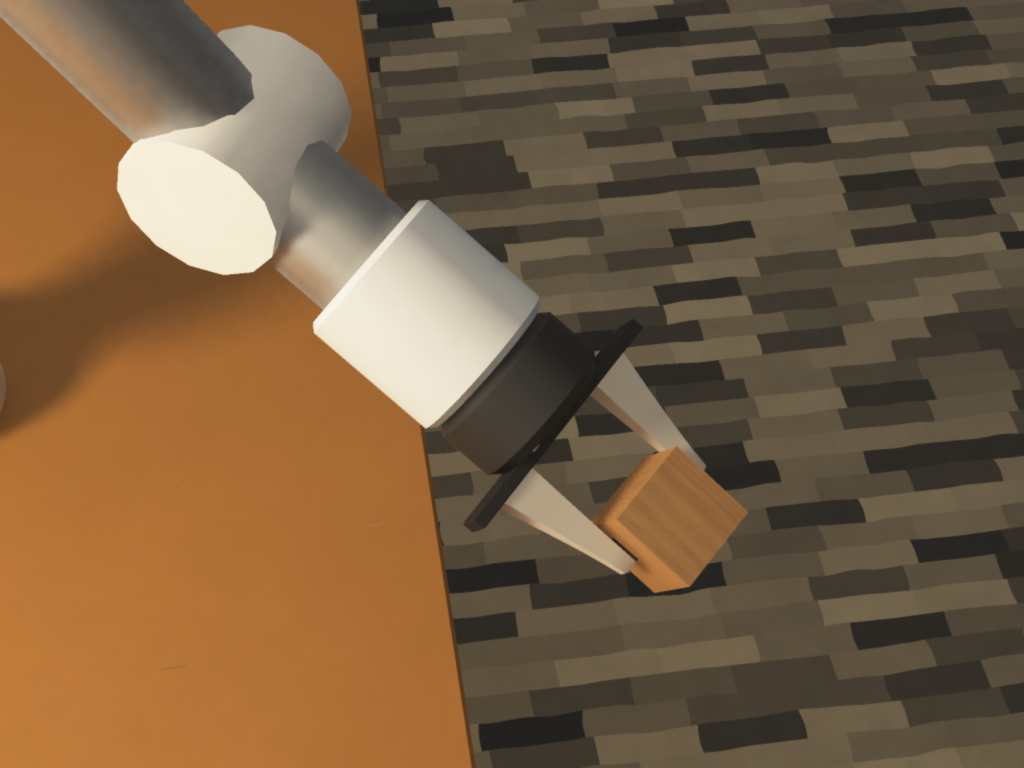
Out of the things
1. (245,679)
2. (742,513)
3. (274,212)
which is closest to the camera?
(274,212)

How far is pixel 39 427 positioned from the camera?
35.49 inches

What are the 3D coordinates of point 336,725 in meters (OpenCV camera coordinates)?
(-0.078, 0.152, 0.795)

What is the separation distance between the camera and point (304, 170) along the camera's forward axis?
0.715 meters

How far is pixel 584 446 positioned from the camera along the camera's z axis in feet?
6.171

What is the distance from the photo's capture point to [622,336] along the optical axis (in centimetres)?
75.9

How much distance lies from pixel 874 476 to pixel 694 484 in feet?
3.802

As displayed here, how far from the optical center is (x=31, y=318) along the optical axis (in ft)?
3.113

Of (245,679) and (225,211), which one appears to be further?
(245,679)

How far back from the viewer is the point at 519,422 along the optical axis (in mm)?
718

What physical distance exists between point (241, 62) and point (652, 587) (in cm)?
28.1

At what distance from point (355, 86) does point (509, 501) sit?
0.419 meters

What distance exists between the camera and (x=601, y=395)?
0.759 meters

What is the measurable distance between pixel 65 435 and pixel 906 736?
101.6cm

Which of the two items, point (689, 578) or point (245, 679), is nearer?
point (689, 578)

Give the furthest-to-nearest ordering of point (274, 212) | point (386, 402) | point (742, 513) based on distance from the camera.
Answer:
point (386, 402)
point (742, 513)
point (274, 212)

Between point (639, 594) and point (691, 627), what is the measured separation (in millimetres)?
62

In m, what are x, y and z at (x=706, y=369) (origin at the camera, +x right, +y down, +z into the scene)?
(0.213, -0.016, 1.952)

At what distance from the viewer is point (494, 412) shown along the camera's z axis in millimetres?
718

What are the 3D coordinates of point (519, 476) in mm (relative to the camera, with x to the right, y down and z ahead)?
(3, 38, 736)

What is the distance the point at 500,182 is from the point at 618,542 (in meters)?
1.423

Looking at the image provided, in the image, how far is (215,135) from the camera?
0.691 m

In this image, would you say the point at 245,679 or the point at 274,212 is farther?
the point at 245,679
